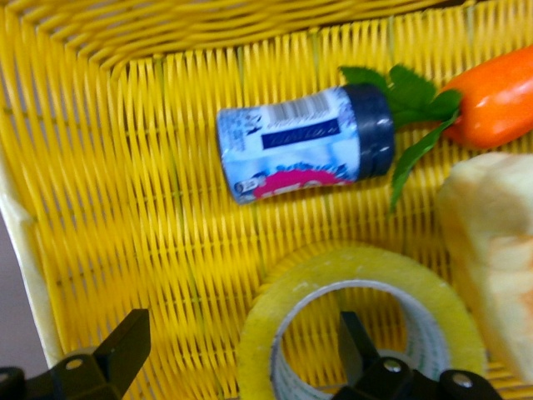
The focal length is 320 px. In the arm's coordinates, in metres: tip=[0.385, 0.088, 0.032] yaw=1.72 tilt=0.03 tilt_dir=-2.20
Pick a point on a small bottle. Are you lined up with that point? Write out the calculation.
Small bottle: pixel (330, 137)
Where the gripper would land: (247, 318)
Gap right in the picture ≈ 0.038 m
Gap up in the picture ≈ 0.089 m
Picture right, in the arm's axes = (cos(yaw), sin(yaw)) = (cos(1.72), sin(1.72)) = (-0.149, 0.989)
Picture up, in the arm's axes = (-sin(yaw), cos(yaw)) = (-0.989, -0.149)
Move = gap right * picture right + gap up * picture up = 0.038 * (-0.149, 0.989) + 0.089 * (-0.989, -0.149) = (-0.094, 0.024) m
Target = tip + move = (0.385, 0.088) + (-0.094, 0.024) = (0.291, 0.112) m
Length of the move = sqrt((-0.094)^2 + 0.024^2) = 0.097 m
Lined up (within 0.02 m)? 0.097 >= 0.02, so no
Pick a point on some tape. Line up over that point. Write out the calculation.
Tape: pixel (443, 337)
Where the gripper would land: (247, 318)
Gap right in the picture ≈ 0.090 m
Gap up in the picture ≈ 0.000 m
Picture right, in the arm's axes = (cos(yaw), sin(yaw)) = (cos(1.72), sin(1.72)) = (-0.149, 0.989)
Picture up, in the arm's axes = (-sin(yaw), cos(yaw)) = (-0.989, -0.149)
Move = gap right * picture right + gap up * picture up = 0.090 * (-0.149, 0.989) + 0.000 * (-0.989, -0.149) = (-0.013, 0.089) m
Target = tip + move = (0.385, 0.088) + (-0.013, 0.089) = (0.372, 0.177) m
Length of the move = sqrt((-0.013)^2 + 0.089^2) = 0.090 m
Lined up before moving (within 0.02 m)? 0.090 >= 0.02, so no
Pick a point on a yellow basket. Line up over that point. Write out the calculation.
Yellow basket: pixel (125, 221)
Where the gripper would land: (247, 318)
Gap right in the picture ≈ -0.073 m
Gap up in the picture ≈ 0.046 m
Picture right, in the arm's axes = (cos(yaw), sin(yaw)) = (cos(1.72), sin(1.72)) = (-0.149, 0.989)
Picture up, in the arm's axes = (-sin(yaw), cos(yaw)) = (-0.989, -0.149)
Move = gap right * picture right + gap up * picture up = -0.073 * (-0.149, 0.989) + 0.046 * (-0.989, -0.149) = (-0.035, -0.079) m
Target = tip + move = (0.385, 0.088) + (-0.035, -0.079) = (0.350, 0.009) m
Length of the move = sqrt((-0.035)^2 + (-0.079)^2) = 0.086 m
Lined up before moving (within 0.02 m)? 0.086 >= 0.02, so no
